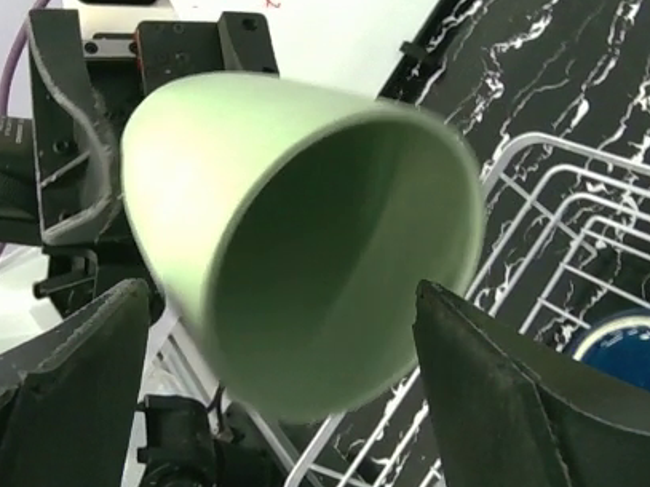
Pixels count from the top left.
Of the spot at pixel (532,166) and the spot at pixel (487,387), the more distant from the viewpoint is the spot at pixel (532,166).
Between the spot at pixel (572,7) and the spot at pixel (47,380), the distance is 625 millimetres.
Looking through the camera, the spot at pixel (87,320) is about 113 millimetres away.
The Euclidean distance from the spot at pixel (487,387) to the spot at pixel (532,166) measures 487 millimetres.
